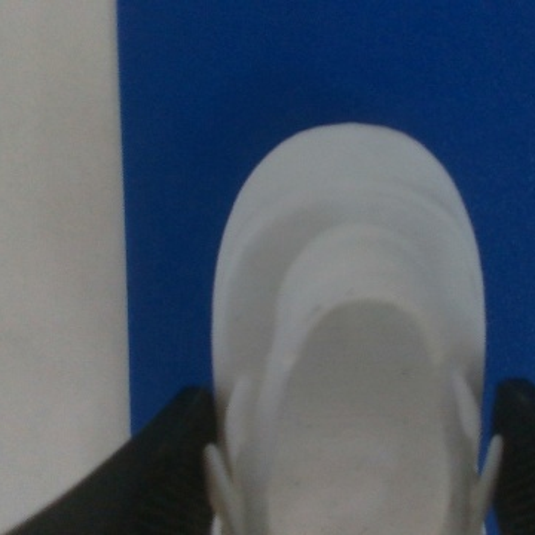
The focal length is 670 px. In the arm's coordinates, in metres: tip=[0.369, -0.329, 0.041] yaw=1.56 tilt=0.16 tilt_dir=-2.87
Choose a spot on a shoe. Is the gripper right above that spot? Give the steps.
Shoe: at (354, 297)
Where the gripper would land: (359, 432)
Error right in the image ≈ 0.000 m
Error up in the image ≈ 0.026 m
Image right, in the arm's axes = (cos(yaw), sin(yaw)) = (cos(1.56), sin(1.56)) = (0.011, 1.000)
Image up, in the arm's axes = (-sin(yaw), cos(yaw)) = (-1.000, 0.011)
Move = error right * image right + error up * image up = 0.000 * (0.011, 1.000) + 0.026 * (-1.000, 0.011) = (-0.026, 0.000) m
Goal = tip + move = (0.369, -0.329) + (-0.026, 0.000) = (0.343, -0.329) m
Distance to move = sqrt((-0.026)^2 + 0.000^2) = 0.026 m
Lined up (within 0.02 m)? 0.026 >= 0.02, so no
